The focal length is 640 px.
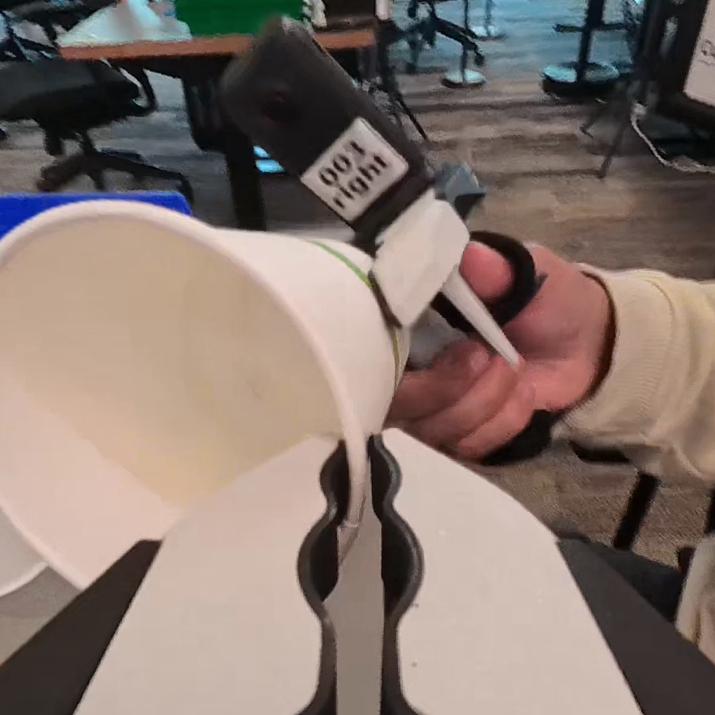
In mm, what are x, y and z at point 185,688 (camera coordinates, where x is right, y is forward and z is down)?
(-19, 66, 38)

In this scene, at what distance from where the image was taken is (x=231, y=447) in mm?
163

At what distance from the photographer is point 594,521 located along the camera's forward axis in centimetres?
129.2

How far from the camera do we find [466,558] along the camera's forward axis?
0.286 ft

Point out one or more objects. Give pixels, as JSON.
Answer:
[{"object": "green band", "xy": [353, 260]}]

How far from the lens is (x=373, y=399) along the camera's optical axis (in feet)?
0.457

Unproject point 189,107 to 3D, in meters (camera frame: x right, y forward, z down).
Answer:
(-0.663, 2.816, -0.947)

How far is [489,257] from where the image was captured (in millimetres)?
230

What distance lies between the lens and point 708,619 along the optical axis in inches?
16.27

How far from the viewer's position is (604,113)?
11.150ft

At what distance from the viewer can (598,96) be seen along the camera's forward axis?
144.22 inches
